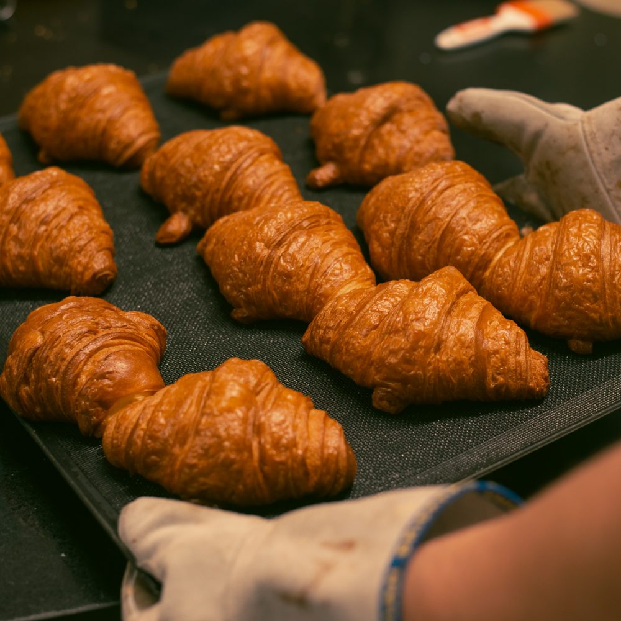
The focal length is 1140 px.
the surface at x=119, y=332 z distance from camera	662 mm
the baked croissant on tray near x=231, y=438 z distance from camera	587 mm
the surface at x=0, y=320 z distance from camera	732 mm
